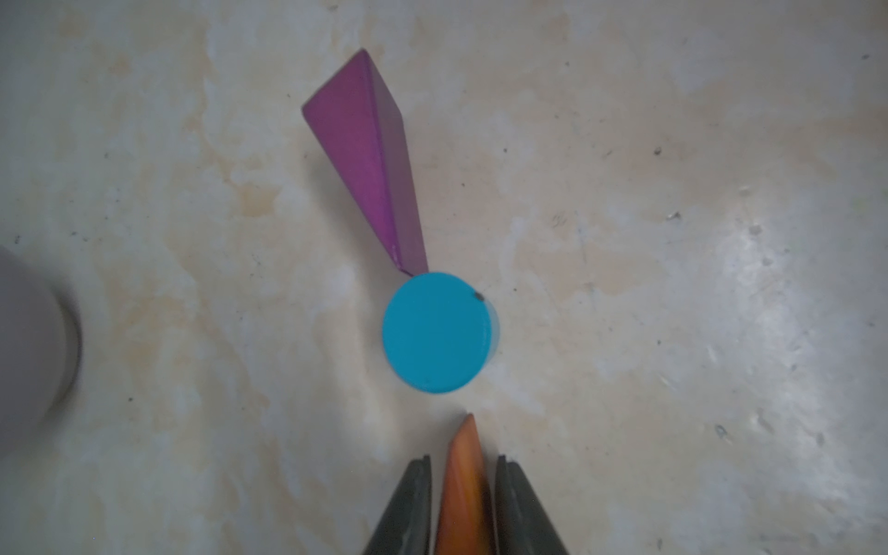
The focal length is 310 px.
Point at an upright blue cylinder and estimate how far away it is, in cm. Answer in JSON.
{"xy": [435, 331], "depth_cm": 7.8}
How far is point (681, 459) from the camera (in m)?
0.09
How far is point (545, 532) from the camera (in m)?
0.07
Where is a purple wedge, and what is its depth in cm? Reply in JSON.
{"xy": [369, 149], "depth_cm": 8.7}
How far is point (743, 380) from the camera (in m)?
0.09
